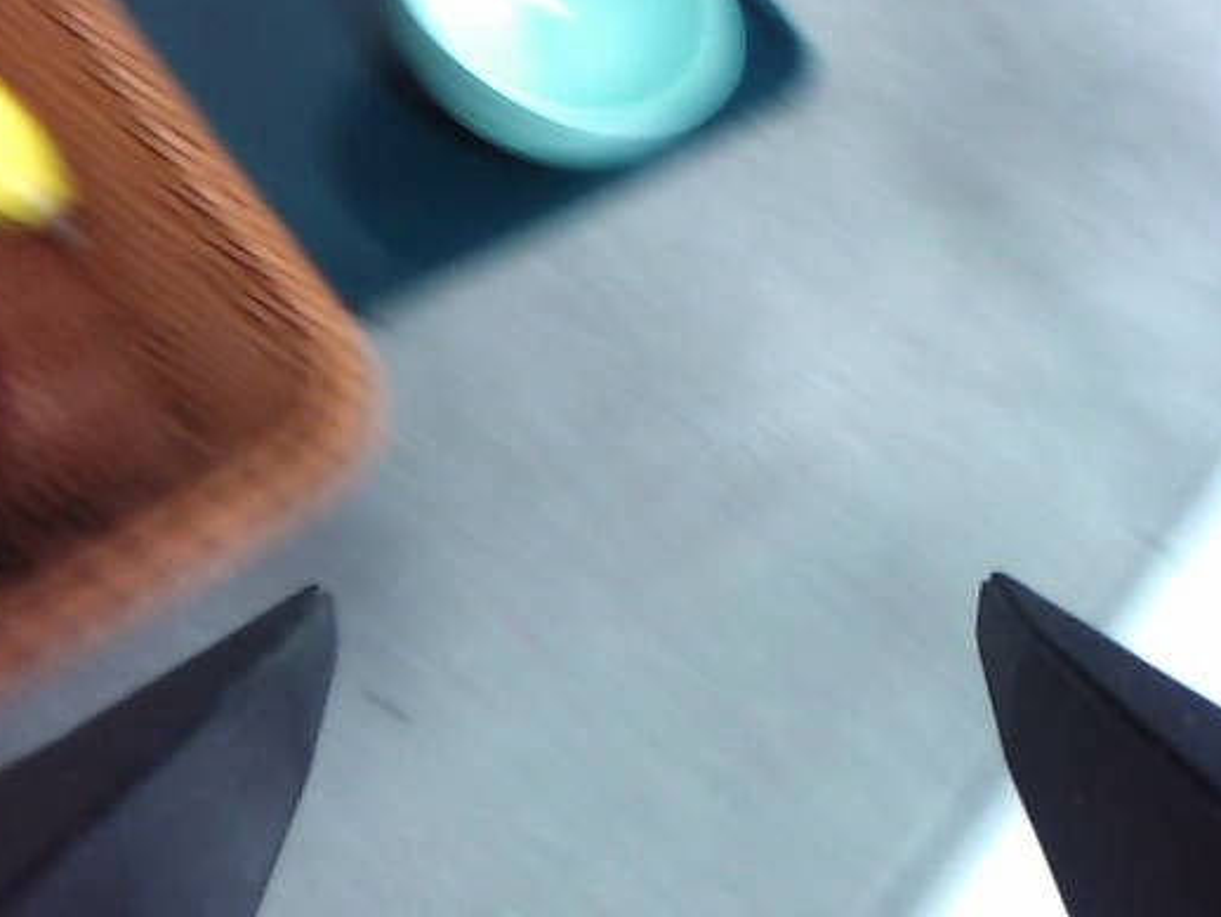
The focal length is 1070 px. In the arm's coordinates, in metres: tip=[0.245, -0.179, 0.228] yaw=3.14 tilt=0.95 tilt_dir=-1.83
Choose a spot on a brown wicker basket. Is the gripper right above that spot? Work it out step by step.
Brown wicker basket: pixel (185, 380)
Going straight down, the gripper lands at: (409, 842)
Error right in the picture ≈ -0.079 m
Error up in the picture ≈ 0.113 m
Picture right, in the arm's axes = (cos(yaw), sin(yaw)) = (cos(3.14), sin(3.14)) = (-1.000, 0.002)
Picture up, in the arm's axes = (-sin(yaw), cos(yaw)) = (-0.002, -1.000)
Move = error right × picture right + error up × picture up = -0.079 × (-1.000, 0.002) + 0.113 × (-0.002, -1.000) = (0.079, -0.113) m
New position = tip + move = (0.245, -0.179) + (0.079, -0.113) = (0.324, -0.292) m
Length of the move = √(0.079² + (-0.113)²) = 0.138 m
Lined up (within 0.02 m)? 0.138 ≥ 0.02, so no
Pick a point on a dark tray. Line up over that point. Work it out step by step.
Dark tray: pixel (258, 3)
Going straight down, the gripper lands at: (409, 842)
Error right in the picture ≈ -0.087 m
Error up in the picture ≈ 0.266 m
Picture right, in the arm's axes = (cos(yaw), sin(yaw)) = (cos(3.14), sin(3.14)) = (-1.000, 0.002)
Picture up, in the arm's axes = (-sin(yaw), cos(yaw)) = (-0.002, -1.000)
Move = error right × picture right + error up × picture up = -0.087 × (-1.000, 0.002) + 0.266 × (-0.002, -1.000) = (0.086, -0.266) m
New position = tip + move = (0.245, -0.179) + (0.086, -0.266) = (0.331, -0.445) m
Length of the move = √(0.086² + (-0.266)²) = 0.280 m
Lined up before moving (within 0.02 m)? 0.280 ≥ 0.02, so no
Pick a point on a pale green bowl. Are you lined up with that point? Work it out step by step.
Pale green bowl: pixel (562, 15)
Going straight down, the gripper lands at: (409, 842)
Error right in the picture ≈ 0.023 m
Error up in the picture ≈ 0.302 m
Picture right, in the arm's axes = (cos(yaw), sin(yaw)) = (cos(3.14), sin(3.14)) = (-1.000, 0.002)
Picture up, in the arm's axes = (-sin(yaw), cos(yaw)) = (-0.002, -1.000)
Move = error right × picture right + error up × picture up = 0.023 × (-1.000, 0.002) + 0.302 × (-0.002, -1.000) = (-0.024, -0.302) m
New position = tip + move = (0.245, -0.179) + (-0.024, -0.302) = (0.221, -0.481) m
Length of the move = √((-0.024)² + (-0.302)²) = 0.303 m
Lined up (within 0.02 m)? 0.303 ≥ 0.02, so no
